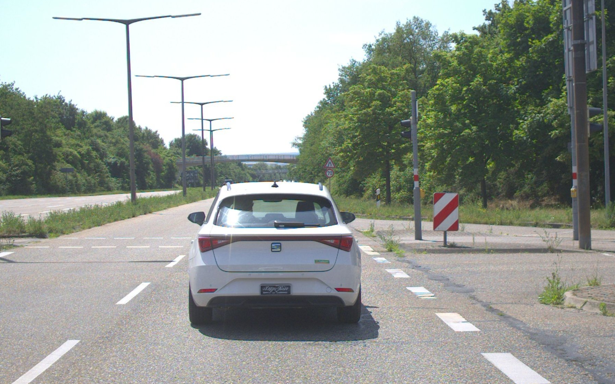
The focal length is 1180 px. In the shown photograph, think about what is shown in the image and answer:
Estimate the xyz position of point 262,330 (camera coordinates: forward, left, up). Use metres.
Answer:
(11.40, 0.43, -1.34)

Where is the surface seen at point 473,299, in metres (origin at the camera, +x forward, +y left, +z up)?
(14.37, -2.02, -1.30)

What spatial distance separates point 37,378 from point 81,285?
7.78m

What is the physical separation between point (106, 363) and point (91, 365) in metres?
0.12

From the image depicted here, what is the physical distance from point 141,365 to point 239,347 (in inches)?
46.0

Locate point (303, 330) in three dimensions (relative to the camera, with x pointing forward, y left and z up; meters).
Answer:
(11.62, 0.04, -1.36)

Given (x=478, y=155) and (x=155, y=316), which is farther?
(x=478, y=155)

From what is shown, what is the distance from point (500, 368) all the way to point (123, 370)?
2.92 meters

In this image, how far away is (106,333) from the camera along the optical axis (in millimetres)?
11407

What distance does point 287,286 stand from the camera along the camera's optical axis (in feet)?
35.2

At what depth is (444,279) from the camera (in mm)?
17151

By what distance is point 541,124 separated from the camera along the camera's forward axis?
4562 cm

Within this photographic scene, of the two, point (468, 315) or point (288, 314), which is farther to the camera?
point (468, 315)

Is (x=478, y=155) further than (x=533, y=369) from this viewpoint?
Yes

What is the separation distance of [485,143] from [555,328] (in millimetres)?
36633

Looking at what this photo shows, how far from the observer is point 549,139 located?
47.3 meters

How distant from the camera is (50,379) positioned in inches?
349

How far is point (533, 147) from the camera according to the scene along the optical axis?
1922 inches

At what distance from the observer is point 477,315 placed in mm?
12767

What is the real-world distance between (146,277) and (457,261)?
591 centimetres

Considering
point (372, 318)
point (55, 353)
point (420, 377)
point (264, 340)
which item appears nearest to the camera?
point (420, 377)

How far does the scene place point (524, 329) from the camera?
38.6 feet

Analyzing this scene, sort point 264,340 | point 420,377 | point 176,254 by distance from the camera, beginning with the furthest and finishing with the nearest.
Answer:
point 176,254
point 264,340
point 420,377
